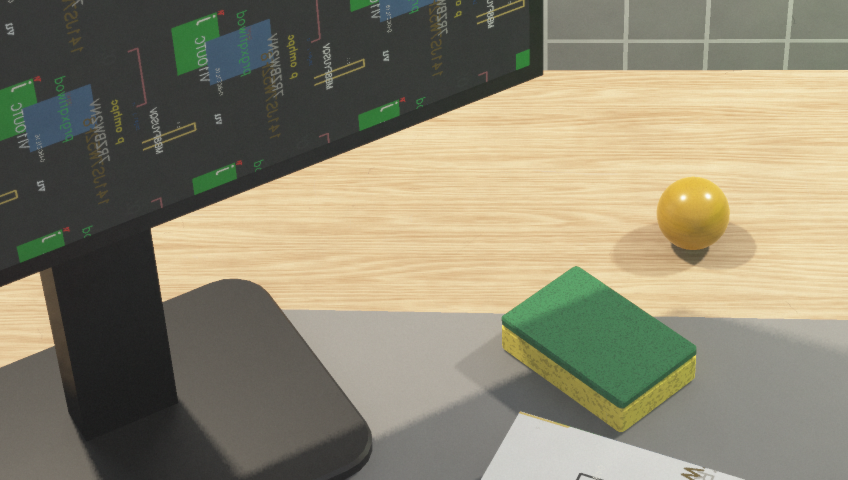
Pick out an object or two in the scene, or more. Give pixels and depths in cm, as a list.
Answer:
- ball (693, 213): 133.4 cm

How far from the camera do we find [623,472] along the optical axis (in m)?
1.19

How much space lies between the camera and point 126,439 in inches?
49.36

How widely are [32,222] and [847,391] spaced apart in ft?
1.50

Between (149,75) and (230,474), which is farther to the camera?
(230,474)

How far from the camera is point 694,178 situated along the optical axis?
1.35m

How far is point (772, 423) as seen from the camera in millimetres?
1258

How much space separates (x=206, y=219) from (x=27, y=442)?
0.21 m

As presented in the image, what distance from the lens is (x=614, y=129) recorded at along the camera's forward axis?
1.45 meters

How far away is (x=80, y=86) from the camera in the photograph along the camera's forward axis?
1093 millimetres

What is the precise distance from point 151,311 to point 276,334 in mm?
109

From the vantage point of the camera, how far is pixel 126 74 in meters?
1.10

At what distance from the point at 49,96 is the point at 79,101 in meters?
0.02

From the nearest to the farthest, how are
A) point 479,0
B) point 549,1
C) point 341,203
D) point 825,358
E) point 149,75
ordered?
point 149,75, point 479,0, point 825,358, point 341,203, point 549,1

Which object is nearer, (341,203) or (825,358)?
(825,358)

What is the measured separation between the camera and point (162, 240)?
4.551 ft

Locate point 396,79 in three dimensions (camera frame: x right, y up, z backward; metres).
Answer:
(-0.014, 0.083, -1.196)

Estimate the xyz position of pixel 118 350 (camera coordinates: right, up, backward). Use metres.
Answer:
(-0.162, -0.058, -1.225)
